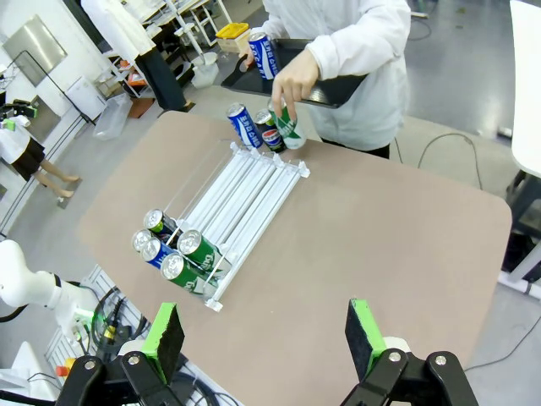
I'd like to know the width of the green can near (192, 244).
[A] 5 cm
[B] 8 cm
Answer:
[A] 5 cm
